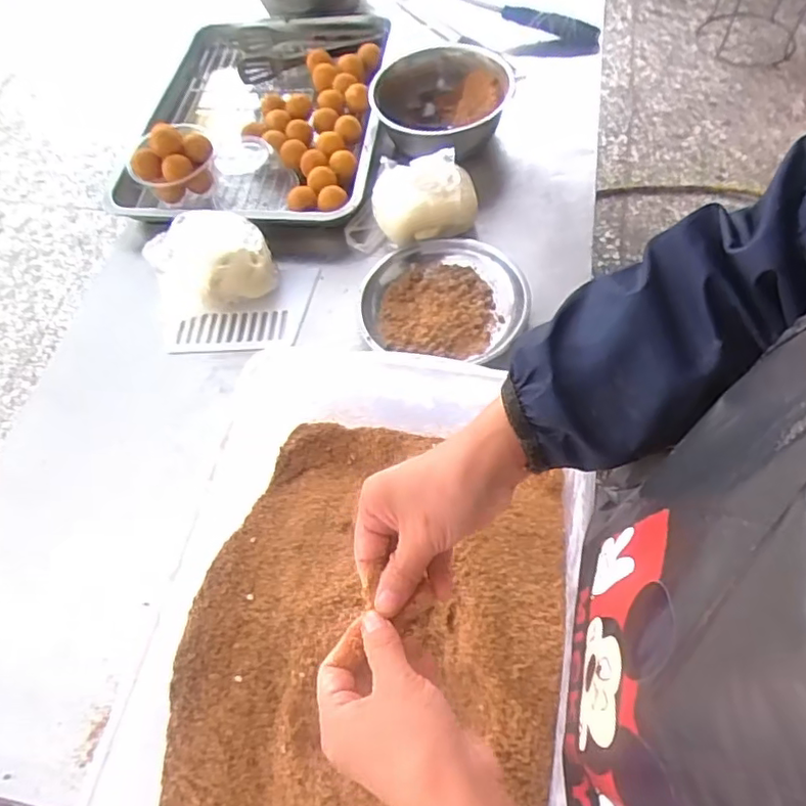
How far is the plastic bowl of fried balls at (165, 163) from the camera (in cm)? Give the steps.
Edges: (127, 165), (212, 164)
Actual size ≈ 10.5 cm
Apparent size = √((212 − 127)² + (165 − 164)²) = 85 px
Focal length ≈ 610 px
Depth = focal length × actual size / apparent size = 610 × 10.5 / 85 = 75.4 cm
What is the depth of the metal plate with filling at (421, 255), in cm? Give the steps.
Edges: (359, 301), (531, 301)
Actual size ≈ 18.8 cm
Apparent size = 531 − 359 = 172 px
Depth = focal length × actual size / apparent size = 610 × 18.8 / 172 = 66.7 cm
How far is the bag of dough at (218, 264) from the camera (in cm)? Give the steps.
Edges: (158, 282), (264, 236)
Actual size ≈ 13.3 cm
Apparent size = √((264 − 158)² + (282 − 236)²) = 116 px
Depth = focal length × actual size / apparent size = 610 × 13.3 / 116 = 69.9 cm
